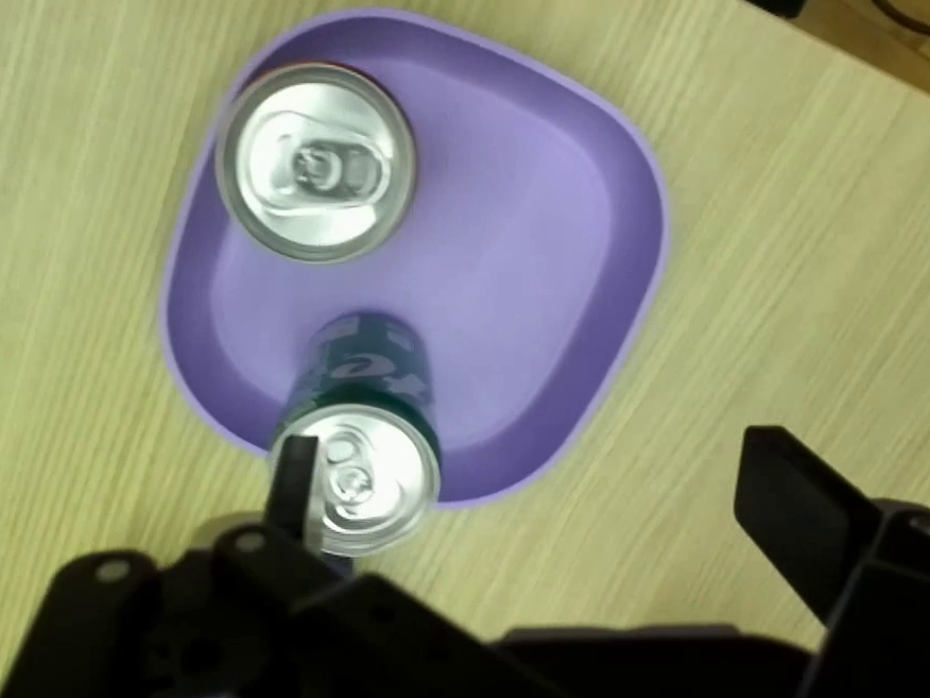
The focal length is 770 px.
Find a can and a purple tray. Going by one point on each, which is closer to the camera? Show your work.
Can: at (314, 157), depth ≈ 21.3 cm
Purple tray: at (517, 264), depth ≈ 33.2 cm
Comparison: 21.3 < 33.2
Closer: can
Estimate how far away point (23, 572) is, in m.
0.378
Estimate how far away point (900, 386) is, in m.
0.357
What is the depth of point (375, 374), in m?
0.258
